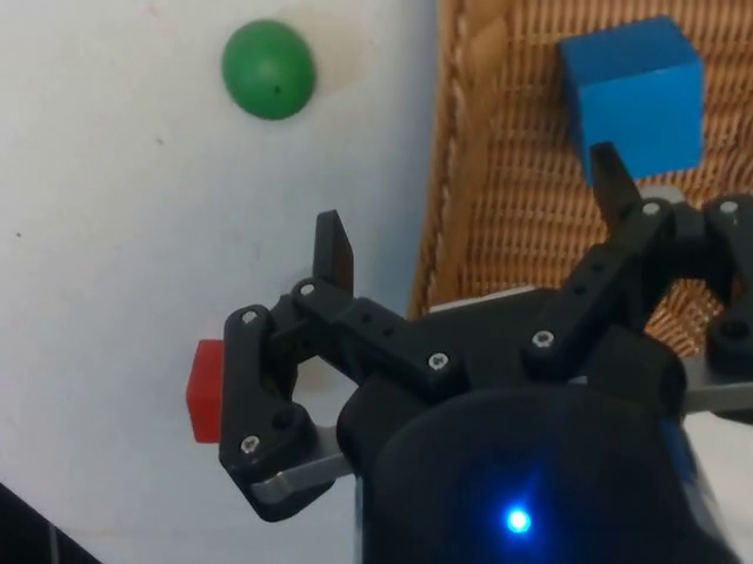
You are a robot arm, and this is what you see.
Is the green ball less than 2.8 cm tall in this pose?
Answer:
No.
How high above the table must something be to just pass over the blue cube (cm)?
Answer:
7.0 cm.
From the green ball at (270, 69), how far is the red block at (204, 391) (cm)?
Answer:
21.4 cm.
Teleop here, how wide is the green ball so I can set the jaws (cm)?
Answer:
4.1 cm.
